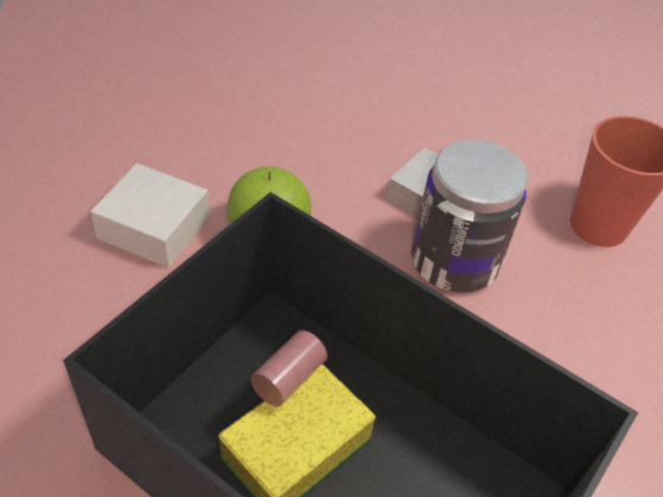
Question: distance camera the jar seen at (469, 215)
Report lengths in mm.
Answer: 608

Question: How long would a straight line from the spot at pixel (129, 285) to the cylinder seen at (289, 368) be in mm?
Answer: 202

Question: Does the cup seen at (620, 187) appear closer to the camera than the cylinder seen at (289, 368) in this picture? Write 1 for yes and 0 for no.
Answer: 0

Question: Estimate depth: the spot at pixel (485, 143). Report lengths in mm.
Answer: 642

Question: Is the sponge seen at (296, 441) more in the foreground than the spot at pixel (409, 45)? Write 1 for yes and 0 for no.
Answer: 1

Question: What's the depth to the spot at pixel (273, 423) in mm?
Answer: 536

